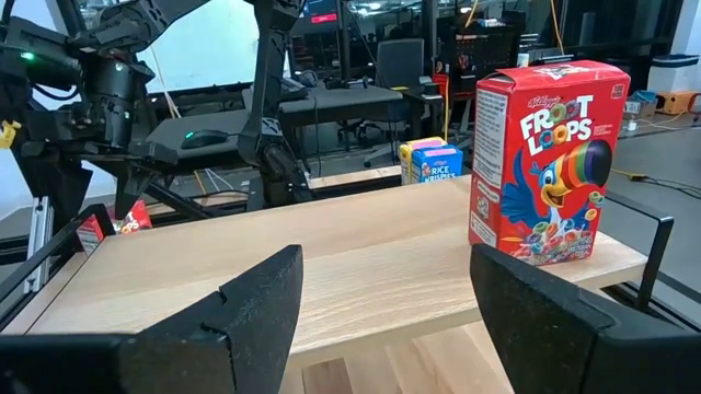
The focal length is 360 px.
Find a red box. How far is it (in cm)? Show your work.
Pixel: (549, 105)
Opposite edges: (474, 157), (610, 165)
Apparent size = √((610 − 474)² + (165 − 157)²) = 136 px
Physical size ≈ 8.1 cm
Depth = focal length × physical size ÷ apparent size = 360 × 8.1 ÷ 136 = 21.4 cm
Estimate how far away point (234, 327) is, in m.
0.06
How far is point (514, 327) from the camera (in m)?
0.08
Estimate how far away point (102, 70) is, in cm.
44.7
